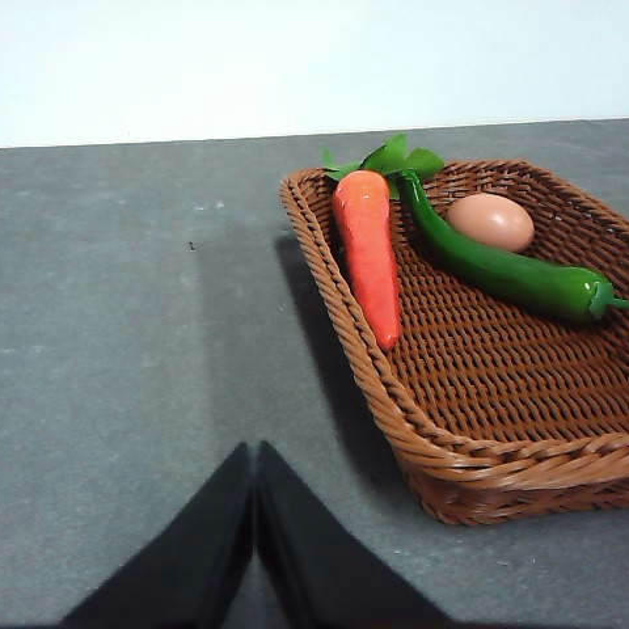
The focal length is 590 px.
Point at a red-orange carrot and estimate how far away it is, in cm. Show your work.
Location: (359, 199)
Opposite edges: (346, 262), (393, 257)
Size in pixels = sqrt((393 - 346)**2 + (262 - 257)**2) = 47 px
Physical size ~ 2.9 cm
Distance = focal length * physical size / size in pixels = 590 * 2.9 / 47 = 36.4 cm
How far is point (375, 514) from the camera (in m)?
0.26
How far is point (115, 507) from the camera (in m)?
0.26
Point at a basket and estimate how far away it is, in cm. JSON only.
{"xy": [514, 413], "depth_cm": 29.4}
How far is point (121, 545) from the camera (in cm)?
24.8
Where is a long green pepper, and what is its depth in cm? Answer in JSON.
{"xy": [573, 294], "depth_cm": 33.5}
